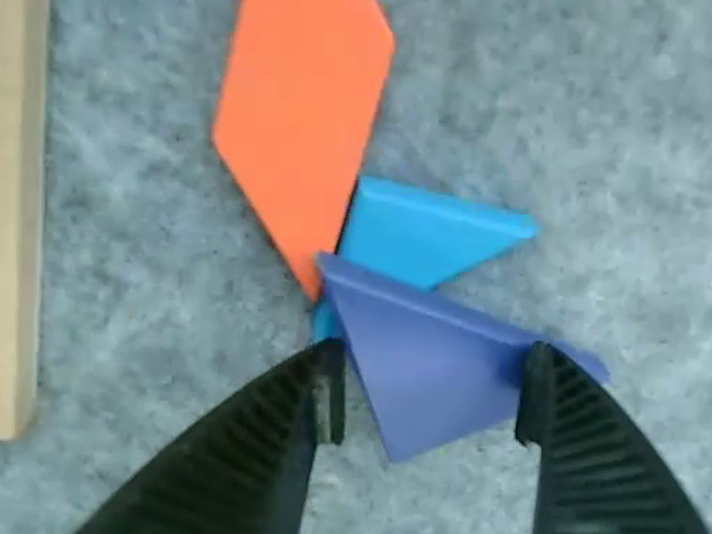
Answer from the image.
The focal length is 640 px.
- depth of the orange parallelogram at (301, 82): 10.5 centimetres
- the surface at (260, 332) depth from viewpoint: 13.1 centimetres
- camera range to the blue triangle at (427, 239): 11.4 centimetres
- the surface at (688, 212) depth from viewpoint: 12.0 centimetres
